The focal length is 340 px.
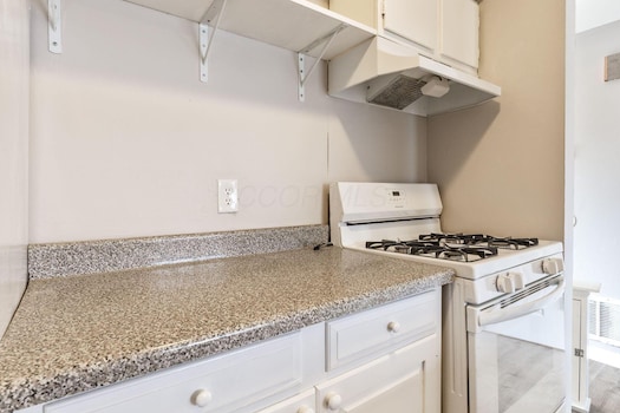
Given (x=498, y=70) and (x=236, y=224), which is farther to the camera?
(x=498, y=70)

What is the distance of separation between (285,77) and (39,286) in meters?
1.05

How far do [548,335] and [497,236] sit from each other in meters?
0.47

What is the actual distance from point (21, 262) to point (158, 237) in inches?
13.6

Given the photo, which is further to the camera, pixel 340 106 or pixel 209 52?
pixel 340 106

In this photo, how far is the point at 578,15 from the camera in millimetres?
2140

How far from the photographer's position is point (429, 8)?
1.42m

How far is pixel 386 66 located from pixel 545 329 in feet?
3.74

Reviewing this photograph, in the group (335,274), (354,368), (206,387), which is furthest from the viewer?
(335,274)

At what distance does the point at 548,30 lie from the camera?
4.66 ft

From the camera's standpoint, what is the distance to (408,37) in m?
1.34

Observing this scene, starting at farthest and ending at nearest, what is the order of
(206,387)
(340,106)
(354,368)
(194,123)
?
(340,106)
(194,123)
(354,368)
(206,387)

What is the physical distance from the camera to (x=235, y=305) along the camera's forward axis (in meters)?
0.70

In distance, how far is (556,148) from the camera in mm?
1407

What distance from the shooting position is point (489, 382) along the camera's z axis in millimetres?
1025

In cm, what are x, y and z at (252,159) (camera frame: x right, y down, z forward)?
(-22, -18, 128)

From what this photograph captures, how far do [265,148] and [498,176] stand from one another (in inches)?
43.6

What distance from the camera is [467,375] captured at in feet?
3.26

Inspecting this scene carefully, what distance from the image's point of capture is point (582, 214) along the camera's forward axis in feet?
7.68

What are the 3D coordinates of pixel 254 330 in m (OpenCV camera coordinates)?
(-0.10, 0.22, 0.61)

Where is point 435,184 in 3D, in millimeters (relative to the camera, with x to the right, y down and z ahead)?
(678, -120, 1827)

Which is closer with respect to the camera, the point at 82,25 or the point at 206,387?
the point at 206,387

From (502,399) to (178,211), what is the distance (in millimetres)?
1197
